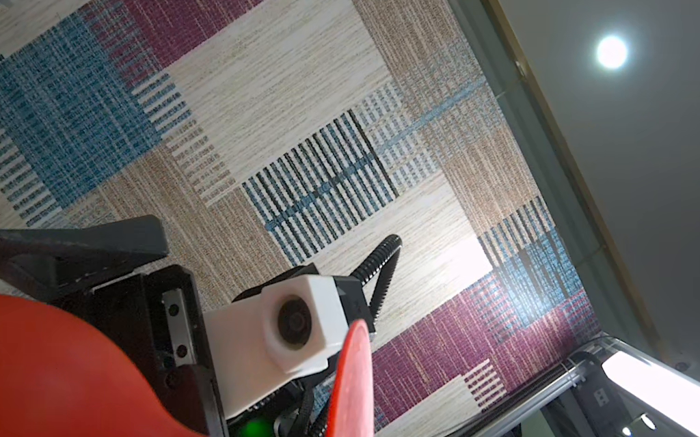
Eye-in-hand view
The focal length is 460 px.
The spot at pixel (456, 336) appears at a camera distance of 33 inches.
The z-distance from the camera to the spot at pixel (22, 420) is 4 inches.
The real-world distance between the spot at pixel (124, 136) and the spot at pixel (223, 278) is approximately 10 inches.
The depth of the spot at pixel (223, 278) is 30 inches.
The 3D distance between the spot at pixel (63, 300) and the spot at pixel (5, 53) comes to 26 inches.
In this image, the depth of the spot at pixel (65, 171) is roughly 28 inches.
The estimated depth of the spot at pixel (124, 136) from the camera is 28 inches.
